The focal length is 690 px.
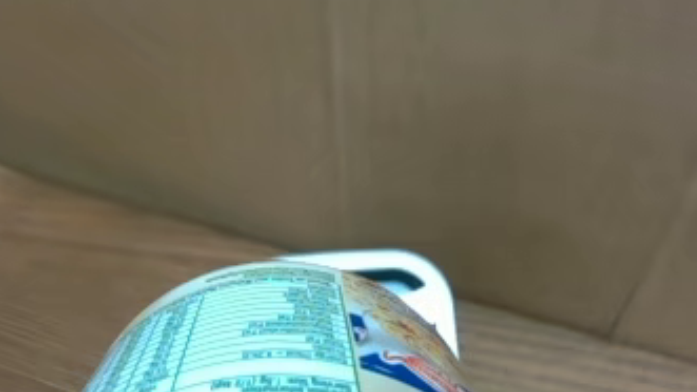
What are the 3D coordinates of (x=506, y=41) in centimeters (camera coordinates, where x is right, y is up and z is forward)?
(5.5, 5.4, 25.2)

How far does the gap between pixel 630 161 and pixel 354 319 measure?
7.93 inches

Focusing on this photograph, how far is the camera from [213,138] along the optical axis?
36.2 centimetres

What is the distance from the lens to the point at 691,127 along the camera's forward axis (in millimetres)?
246

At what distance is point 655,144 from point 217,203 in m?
0.241

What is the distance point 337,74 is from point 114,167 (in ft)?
0.645

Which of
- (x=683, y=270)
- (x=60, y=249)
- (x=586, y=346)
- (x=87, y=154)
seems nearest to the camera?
(x=683, y=270)

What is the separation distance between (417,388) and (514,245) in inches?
9.87

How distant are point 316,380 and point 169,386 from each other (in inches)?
0.71

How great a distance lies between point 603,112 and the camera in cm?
25.6

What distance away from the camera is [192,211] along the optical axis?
422 millimetres

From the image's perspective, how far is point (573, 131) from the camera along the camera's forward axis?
0.267 metres

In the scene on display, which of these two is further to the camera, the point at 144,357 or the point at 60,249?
the point at 60,249

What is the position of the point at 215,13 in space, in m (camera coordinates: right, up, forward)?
(-0.058, 0.079, 0.301)

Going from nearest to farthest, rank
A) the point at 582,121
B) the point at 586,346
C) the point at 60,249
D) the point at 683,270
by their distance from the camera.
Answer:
1. the point at 582,121
2. the point at 683,270
3. the point at 586,346
4. the point at 60,249

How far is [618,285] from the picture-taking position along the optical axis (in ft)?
1.037

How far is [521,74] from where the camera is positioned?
259mm

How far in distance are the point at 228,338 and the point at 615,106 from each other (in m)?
0.204

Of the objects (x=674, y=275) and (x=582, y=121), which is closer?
(x=582, y=121)

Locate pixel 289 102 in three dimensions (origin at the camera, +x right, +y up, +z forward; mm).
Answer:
(-28, 43, 320)

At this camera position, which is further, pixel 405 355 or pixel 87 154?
pixel 87 154

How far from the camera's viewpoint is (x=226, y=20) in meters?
0.301

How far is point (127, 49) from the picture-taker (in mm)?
344
